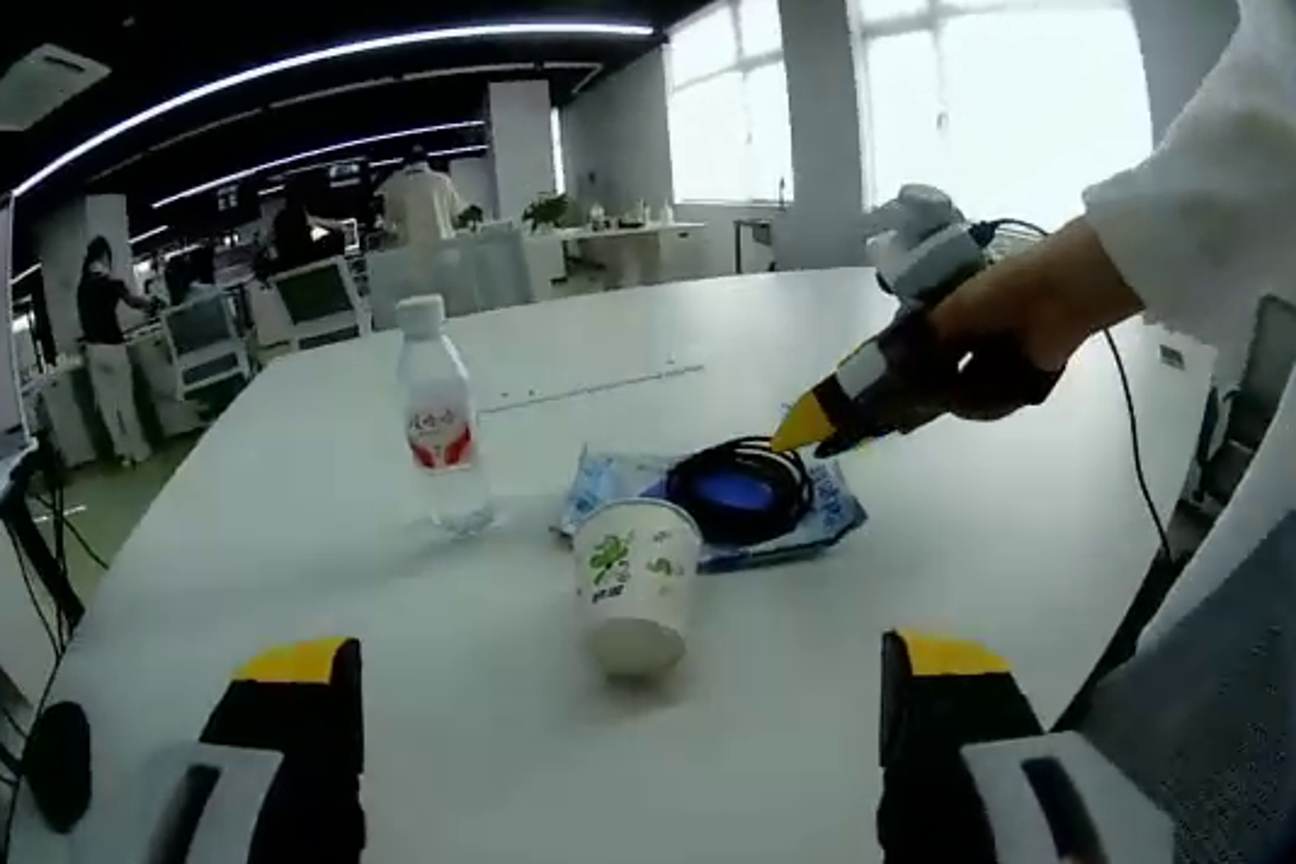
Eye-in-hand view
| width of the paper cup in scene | 5.6 cm. |
